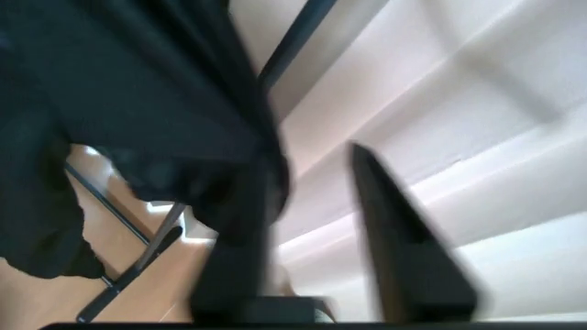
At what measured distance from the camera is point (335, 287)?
102.8 cm

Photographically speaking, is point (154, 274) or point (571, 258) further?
point (154, 274)

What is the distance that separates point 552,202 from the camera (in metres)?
0.42

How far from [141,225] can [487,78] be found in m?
1.05

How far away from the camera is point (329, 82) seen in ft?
1.71

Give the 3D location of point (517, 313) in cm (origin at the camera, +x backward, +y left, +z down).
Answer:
(-55.9, -43.1, 28.6)

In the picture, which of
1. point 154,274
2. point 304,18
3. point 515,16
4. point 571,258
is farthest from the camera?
point 154,274

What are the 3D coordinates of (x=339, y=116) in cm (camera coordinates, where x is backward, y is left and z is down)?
(-55.9, -9.0, -8.9)

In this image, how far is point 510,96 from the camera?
383 millimetres

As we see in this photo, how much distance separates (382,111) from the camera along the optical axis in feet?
1.66

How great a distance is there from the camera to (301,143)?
0.66m

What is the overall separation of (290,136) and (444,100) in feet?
1.05

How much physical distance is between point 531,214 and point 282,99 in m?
0.46

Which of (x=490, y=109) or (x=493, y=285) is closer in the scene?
(x=490, y=109)

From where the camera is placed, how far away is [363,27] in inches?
16.98

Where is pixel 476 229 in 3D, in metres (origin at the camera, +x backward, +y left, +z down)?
(-0.507, -0.318, 0.113)

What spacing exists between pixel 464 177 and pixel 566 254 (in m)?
0.19

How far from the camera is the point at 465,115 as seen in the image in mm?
427

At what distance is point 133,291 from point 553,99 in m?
1.11

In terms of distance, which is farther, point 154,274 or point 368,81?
point 154,274

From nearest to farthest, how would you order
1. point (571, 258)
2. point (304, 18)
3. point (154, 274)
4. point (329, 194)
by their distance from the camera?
point (304, 18) → point (571, 258) → point (329, 194) → point (154, 274)

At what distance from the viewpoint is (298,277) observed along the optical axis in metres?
1.05

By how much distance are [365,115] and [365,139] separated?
0.05 m
